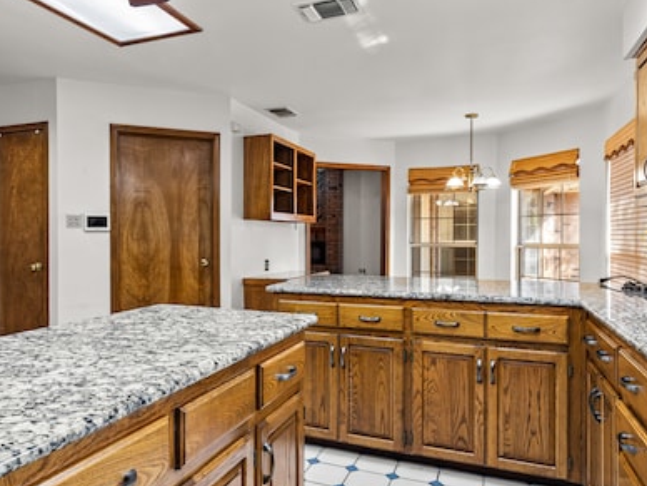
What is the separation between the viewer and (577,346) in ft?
7.98

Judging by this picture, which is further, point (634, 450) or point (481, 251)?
point (481, 251)

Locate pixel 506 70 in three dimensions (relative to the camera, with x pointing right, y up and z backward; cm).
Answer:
(131, 125, -387)

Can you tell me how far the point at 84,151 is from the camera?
3.89 meters

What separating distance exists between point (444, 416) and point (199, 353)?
1.79m

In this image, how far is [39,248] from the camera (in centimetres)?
388

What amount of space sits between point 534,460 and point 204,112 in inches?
136

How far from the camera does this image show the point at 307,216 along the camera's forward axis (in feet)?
19.0

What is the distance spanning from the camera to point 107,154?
3.98 meters

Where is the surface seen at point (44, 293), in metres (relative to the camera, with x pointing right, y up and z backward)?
(-2.14, -0.38, -3.86)

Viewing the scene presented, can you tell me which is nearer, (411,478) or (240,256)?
(411,478)

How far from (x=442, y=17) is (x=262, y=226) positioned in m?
2.89

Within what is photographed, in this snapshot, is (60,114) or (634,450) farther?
(60,114)

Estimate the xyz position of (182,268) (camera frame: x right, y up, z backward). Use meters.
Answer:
(-1.19, -0.21, -4.30)

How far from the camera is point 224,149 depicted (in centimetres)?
442

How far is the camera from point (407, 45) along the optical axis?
333 cm

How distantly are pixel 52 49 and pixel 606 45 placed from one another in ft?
11.5

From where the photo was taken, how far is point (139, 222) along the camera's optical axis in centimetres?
415

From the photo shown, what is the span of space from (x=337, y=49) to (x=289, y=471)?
2654 millimetres

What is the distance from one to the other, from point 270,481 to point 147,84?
346 cm

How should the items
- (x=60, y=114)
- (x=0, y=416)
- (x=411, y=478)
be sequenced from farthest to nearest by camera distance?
(x=60, y=114)
(x=411, y=478)
(x=0, y=416)

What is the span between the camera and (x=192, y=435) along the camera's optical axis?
109 cm

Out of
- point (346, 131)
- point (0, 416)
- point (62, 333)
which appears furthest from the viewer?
point (346, 131)
